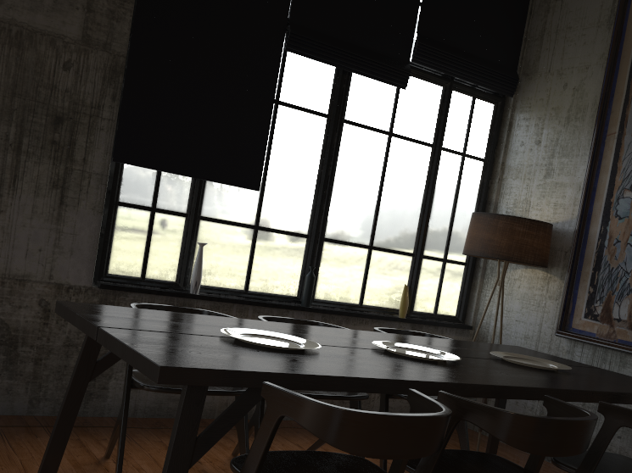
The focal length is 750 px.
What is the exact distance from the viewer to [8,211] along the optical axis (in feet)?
16.7

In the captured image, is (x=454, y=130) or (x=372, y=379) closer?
(x=372, y=379)

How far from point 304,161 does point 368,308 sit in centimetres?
150

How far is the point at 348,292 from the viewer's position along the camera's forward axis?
6768 millimetres

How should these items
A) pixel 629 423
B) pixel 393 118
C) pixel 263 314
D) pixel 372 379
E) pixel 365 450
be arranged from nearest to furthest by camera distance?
pixel 365 450 < pixel 372 379 < pixel 629 423 < pixel 263 314 < pixel 393 118

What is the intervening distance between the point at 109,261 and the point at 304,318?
175 centimetres

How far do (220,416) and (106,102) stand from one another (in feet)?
10.2

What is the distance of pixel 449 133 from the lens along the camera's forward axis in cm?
723

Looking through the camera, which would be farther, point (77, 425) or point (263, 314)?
point (263, 314)

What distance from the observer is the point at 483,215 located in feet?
21.5

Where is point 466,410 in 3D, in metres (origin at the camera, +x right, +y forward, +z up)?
(0.65, 3.22, -0.76)

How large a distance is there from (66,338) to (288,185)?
7.16ft

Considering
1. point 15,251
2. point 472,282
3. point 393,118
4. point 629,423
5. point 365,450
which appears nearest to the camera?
point 365,450

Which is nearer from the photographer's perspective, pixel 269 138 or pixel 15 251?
pixel 15 251

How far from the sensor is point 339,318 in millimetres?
6617

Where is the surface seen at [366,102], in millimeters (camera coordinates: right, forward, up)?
(438, 6701, 1165)

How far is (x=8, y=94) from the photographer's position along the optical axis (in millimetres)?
5050

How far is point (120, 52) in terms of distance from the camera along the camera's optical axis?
5424mm

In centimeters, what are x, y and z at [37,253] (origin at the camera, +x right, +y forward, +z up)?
(-193, 522, -12)

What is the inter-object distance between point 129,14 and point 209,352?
313 cm

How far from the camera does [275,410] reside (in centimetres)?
278

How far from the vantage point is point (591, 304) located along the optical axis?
632cm

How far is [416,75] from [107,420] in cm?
403
